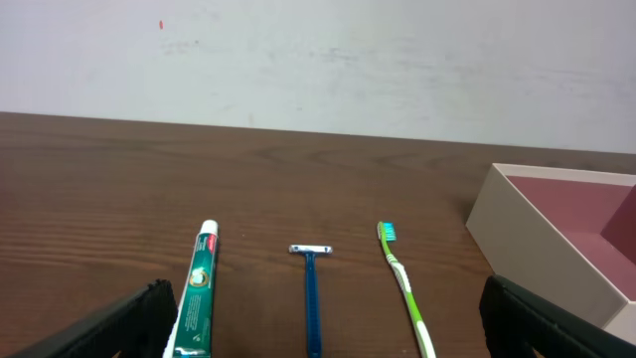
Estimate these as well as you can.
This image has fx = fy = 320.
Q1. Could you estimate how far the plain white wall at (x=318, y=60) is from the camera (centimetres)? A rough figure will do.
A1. 54 cm.

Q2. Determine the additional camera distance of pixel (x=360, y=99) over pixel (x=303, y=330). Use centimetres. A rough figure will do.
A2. 31 cm.

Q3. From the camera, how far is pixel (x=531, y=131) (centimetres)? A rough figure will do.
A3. 64 cm.

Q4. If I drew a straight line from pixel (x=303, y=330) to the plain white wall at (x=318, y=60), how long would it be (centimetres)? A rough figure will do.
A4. 42 cm.

